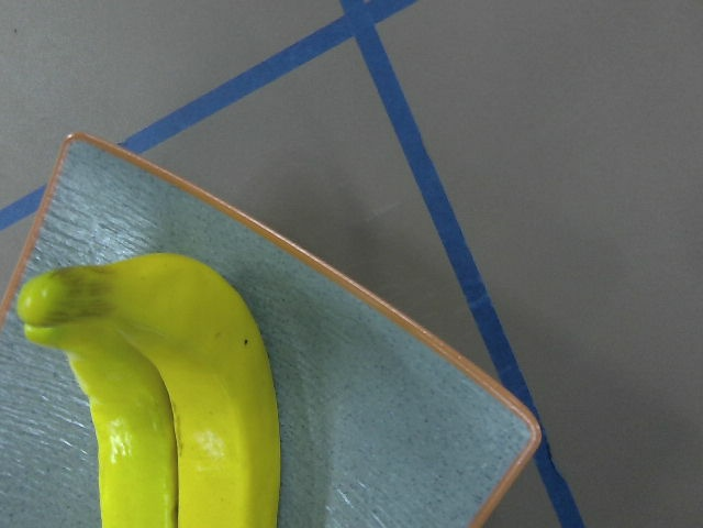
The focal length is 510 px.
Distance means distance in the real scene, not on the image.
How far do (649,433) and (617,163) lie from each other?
0.397 feet

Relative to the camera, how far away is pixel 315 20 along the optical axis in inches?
9.22

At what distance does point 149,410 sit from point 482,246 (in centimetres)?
15.8

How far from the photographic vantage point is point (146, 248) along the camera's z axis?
21.1cm

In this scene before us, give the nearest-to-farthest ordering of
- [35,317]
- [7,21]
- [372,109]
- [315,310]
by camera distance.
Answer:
[35,317] < [315,310] < [372,109] < [7,21]

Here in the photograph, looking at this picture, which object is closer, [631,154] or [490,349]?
[631,154]

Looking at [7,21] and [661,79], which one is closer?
[661,79]

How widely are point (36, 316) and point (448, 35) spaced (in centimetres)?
19.2

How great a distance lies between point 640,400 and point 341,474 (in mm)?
137

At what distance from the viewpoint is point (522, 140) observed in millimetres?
223

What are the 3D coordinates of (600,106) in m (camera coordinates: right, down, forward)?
(0.105, -0.067, 0.214)

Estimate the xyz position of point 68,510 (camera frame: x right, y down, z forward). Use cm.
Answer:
(-13.5, 11.7, 24.2)

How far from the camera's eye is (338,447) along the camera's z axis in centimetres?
21.5

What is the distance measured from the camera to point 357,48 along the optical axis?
9.13 inches

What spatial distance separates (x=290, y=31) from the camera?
0.778 ft

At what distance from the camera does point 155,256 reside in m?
0.175

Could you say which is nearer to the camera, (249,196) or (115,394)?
(115,394)

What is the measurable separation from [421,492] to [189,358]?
0.335 feet

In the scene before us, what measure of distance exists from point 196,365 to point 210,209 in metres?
0.059

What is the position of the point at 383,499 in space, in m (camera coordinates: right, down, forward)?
(0.013, 0.094, 0.206)

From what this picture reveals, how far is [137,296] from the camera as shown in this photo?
0.163 m

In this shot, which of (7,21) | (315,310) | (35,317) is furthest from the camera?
(7,21)

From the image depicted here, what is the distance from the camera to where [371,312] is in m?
0.186
